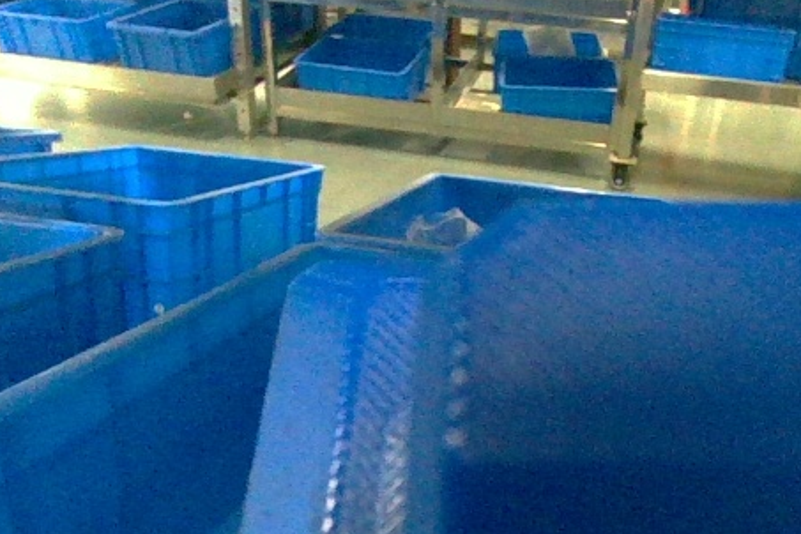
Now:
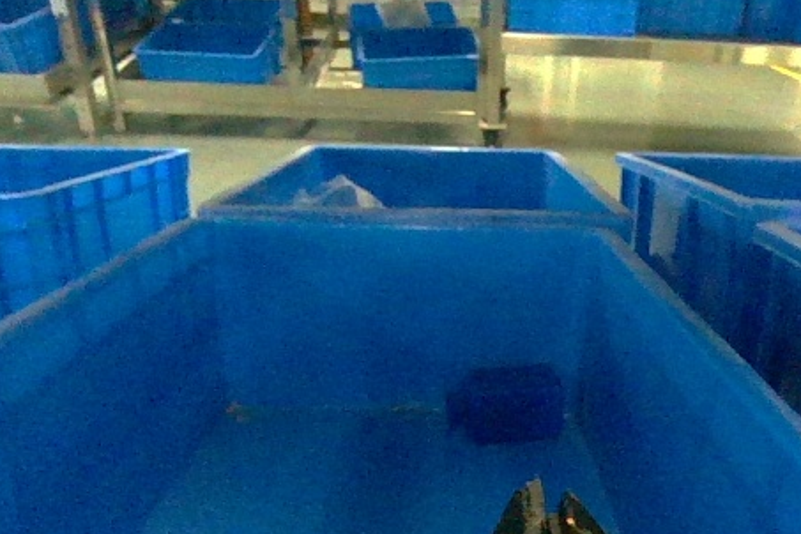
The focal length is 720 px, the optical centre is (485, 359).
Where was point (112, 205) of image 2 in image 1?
[247, 215]
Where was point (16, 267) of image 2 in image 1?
[157, 266]
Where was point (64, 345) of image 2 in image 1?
[175, 357]
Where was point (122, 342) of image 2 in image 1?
[227, 355]
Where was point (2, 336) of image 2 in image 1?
[123, 347]
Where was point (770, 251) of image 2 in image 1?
out of view
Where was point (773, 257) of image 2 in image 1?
out of view
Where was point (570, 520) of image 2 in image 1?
on the gripper
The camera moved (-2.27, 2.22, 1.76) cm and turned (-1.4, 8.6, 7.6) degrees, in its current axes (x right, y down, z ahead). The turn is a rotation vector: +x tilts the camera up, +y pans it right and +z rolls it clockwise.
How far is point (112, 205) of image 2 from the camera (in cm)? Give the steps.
Match in image 1: (247, 215)
Lens distortion: small
Without the rotation = (247, 215) rotated by (1.4, -8.6, -7.6) degrees = (99, 229)
Parallax in y = 229 - 205 = 24 px
Pixels from centre = 229 - 359 = -130 px
Depth = (focal length * move down - pixels from centre * move ahead) / parallax = (720 * 2.22 - (-130) * 1.76) / 24 = (1598.4 - (-228.8)) / 24 = 1827.2 / 24 = 76.1 cm
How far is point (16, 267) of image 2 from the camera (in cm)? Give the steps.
Match in image 1: (157, 266)
Lens distortion: small
Without the rotation = (157, 266) rotated by (1.4, -8.6, -7.6) degrees = (3, 295)
Parallax in y = 295 - 267 = 28 px
Pixels from centre = 295 - 359 = -64 px
Depth = (focal length * move down - pixels from centre * move ahead) / parallax = (720 * 2.22 - (-64) * 1.76) / 28 = (1598.4 - (-112.64)) / 28 = 1711.04 / 28 = 61.1 cm
